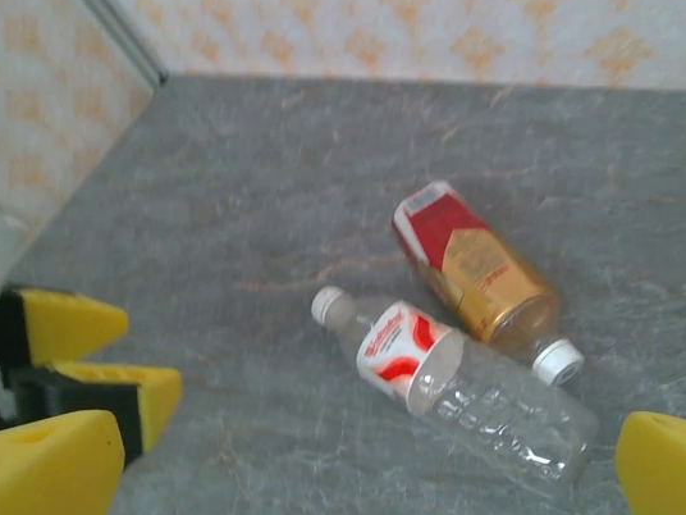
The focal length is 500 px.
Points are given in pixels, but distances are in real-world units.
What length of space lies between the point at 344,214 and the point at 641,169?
27.9 centimetres

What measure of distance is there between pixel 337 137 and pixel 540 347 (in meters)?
0.358

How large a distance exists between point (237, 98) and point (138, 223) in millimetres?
227

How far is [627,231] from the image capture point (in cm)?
39.8

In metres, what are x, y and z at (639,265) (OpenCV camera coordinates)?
(0.233, 0.007, 0.380)

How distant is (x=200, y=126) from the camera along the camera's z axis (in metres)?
0.708

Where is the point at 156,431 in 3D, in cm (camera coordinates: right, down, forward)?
(-9.1, 8.5, 25.1)

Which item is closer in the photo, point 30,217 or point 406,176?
point 406,176

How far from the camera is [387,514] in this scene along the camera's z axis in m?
0.351

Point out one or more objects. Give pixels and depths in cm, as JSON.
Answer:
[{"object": "red-and-white label", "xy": [402, 349], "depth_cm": 34.6}]

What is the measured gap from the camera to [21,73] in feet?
2.332

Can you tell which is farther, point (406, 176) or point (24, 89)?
point (24, 89)

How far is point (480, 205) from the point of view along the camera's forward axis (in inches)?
18.28

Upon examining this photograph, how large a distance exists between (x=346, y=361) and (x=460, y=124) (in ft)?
0.924

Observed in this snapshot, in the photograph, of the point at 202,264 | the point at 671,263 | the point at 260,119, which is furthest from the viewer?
the point at 260,119

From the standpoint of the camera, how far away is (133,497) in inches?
16.90

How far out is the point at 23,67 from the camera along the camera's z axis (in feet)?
2.337

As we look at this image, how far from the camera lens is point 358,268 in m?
0.475
